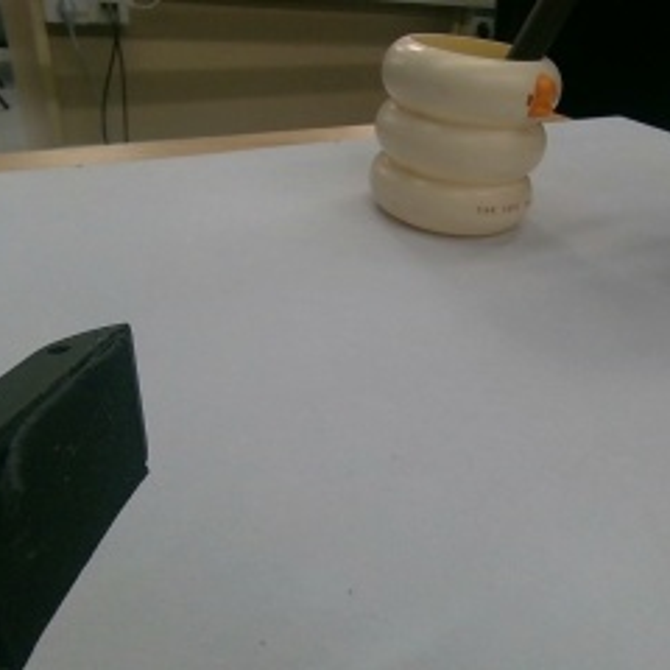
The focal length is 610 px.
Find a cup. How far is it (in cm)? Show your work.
Position in the image: (462, 132)
Edge pixels: (375, 124), (543, 147)
Span in pixels = sqrt((543 - 375)^2 + (147 - 124)^2) = 170 px
Physical span: about 9.7 cm
Depth = focal length * physical span / span in pixels = 610 * 9.7 / 170 = 34.8 cm
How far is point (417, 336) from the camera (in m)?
0.264
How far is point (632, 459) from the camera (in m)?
0.213
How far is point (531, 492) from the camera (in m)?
0.195
